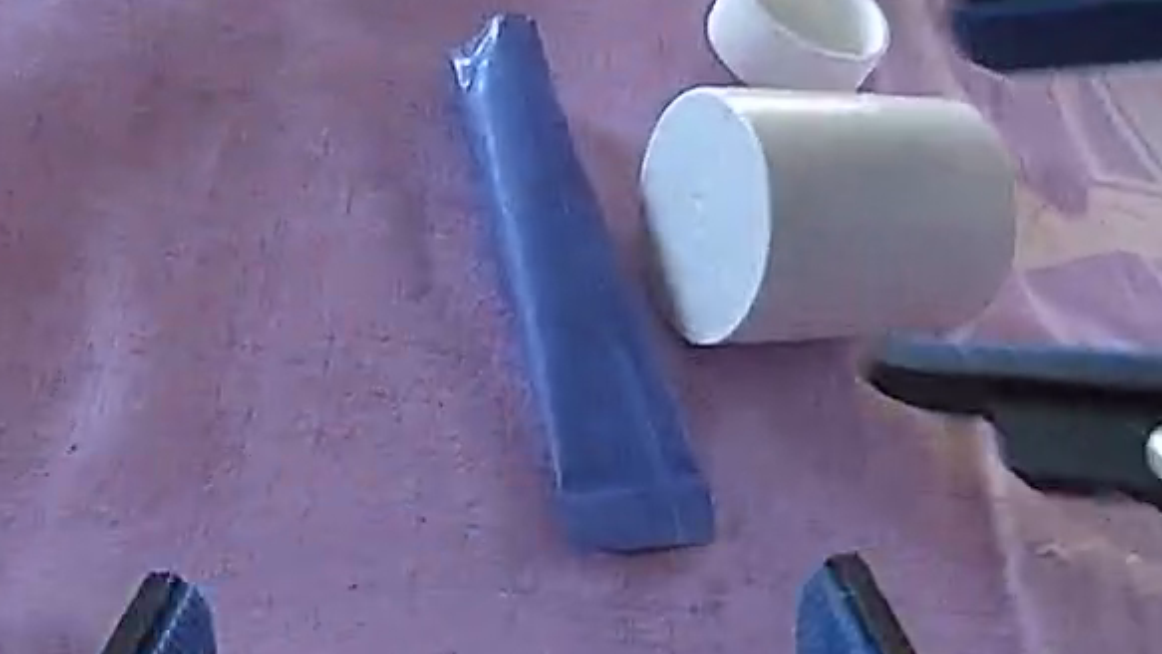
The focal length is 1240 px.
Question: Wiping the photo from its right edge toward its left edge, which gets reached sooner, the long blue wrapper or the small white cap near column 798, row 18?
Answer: The small white cap

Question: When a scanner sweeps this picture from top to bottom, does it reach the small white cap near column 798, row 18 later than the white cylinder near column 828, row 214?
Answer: No

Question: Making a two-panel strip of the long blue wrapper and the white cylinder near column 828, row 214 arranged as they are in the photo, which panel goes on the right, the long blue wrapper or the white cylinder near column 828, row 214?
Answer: The white cylinder

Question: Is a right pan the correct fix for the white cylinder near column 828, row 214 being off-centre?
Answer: Yes

